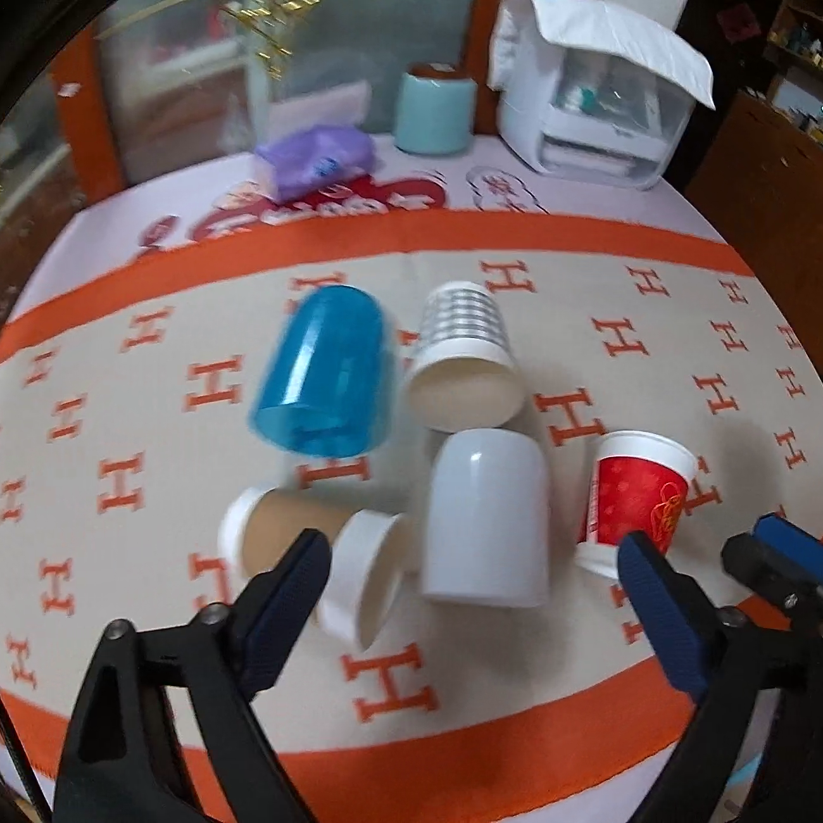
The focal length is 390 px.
<question>Suppose the white cup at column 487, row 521 and the purple tissue pack traded spots. Would the white cup then be farther from the camera than the purple tissue pack?
Options: yes | no</question>
<answer>yes</answer>
<question>Does the purple tissue pack miss out on being the less distant of it and the white cup from the lens?
Options: yes | no</question>
<answer>yes</answer>
<question>If a cursor that belongs on the white cup sat on the purple tissue pack instead, which way would it be off, right or left?
Options: left | right</question>
<answer>left</answer>
<question>When the purple tissue pack is pulled away from the white cup, which side of the purple tissue pack goes first, left or right?
Options: left | right</question>
<answer>left</answer>
